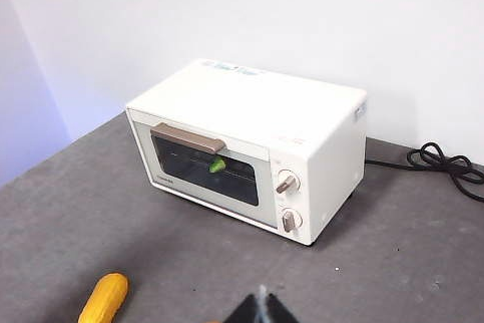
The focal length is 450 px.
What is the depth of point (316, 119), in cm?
67.6
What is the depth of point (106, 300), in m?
0.675
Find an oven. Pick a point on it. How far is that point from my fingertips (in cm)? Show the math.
Where the fingertips would meet: pixel (262, 304), depth ≈ 13.4 cm
Oven: pixel (265, 98), depth ≈ 73.9 cm
Forward = object depth − fingertip depth = 73.9 − 13.4 = 60.5 cm
Right of the fingertips ≈ 0.4 cm
Down from the fingertips ≈ -22.0 cm
Total distance = √(forward² + right² + down²) = √(60.5² + 0.4² + (-22.0)²) = 64.4 cm
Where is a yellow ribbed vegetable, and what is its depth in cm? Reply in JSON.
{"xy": [101, 312], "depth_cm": 66.1}
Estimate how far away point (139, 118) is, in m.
0.783
